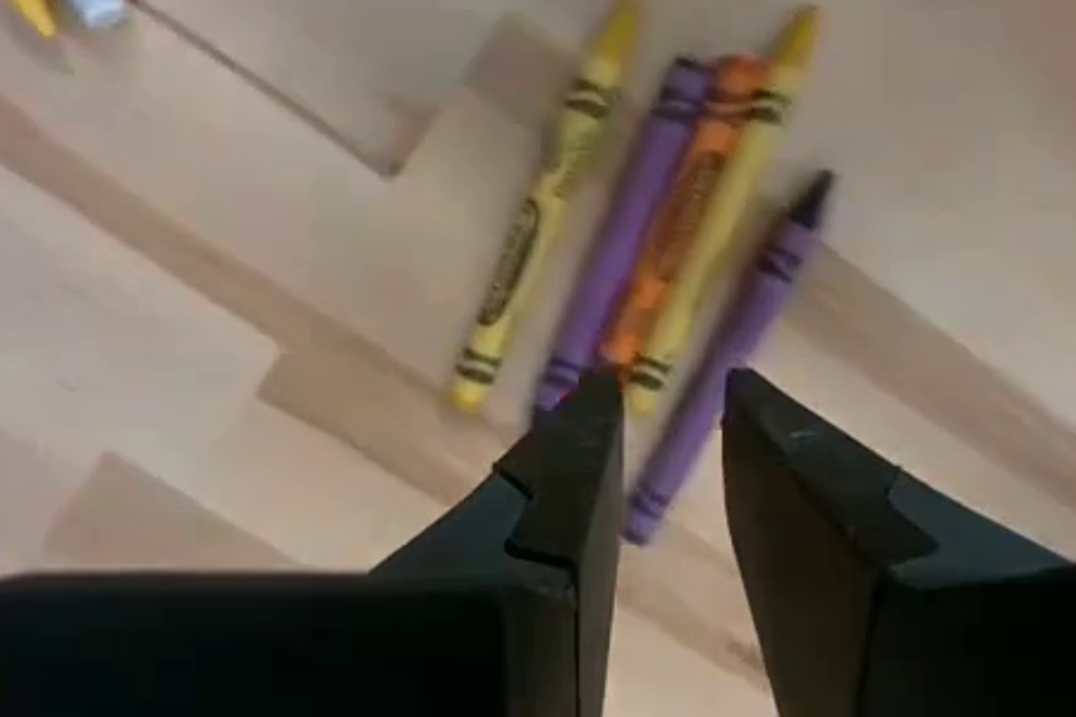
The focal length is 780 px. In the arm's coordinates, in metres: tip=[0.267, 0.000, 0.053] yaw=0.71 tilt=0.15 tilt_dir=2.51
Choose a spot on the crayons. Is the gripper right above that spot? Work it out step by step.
Crayons: at (653, 237)
Spot straight below the gripper: (673, 312)
Gap right in the image: about -0.004 m
Gap up in the image: about 0.015 m
Image right, in the arm's axes = (cos(yaw), sin(yaw)) = (cos(0.71), sin(0.71)) = (0.758, 0.652)
Image up, in the arm's axes = (-sin(yaw), cos(yaw)) = (-0.652, 0.758)
Move = gap right * image right + gap up * image up = -0.004 * (0.758, 0.652) + 0.015 * (-0.652, 0.758) = (-0.013, 0.009) m
New position = tip + move = (0.267, 0.000) + (-0.013, 0.009) = (0.254, 0.009) m
Distance to move = sqrt((-0.013)^2 + 0.009^2) = 0.016 m
Lined up (within 0.02 m)? 0.016 < 0.02, so yes
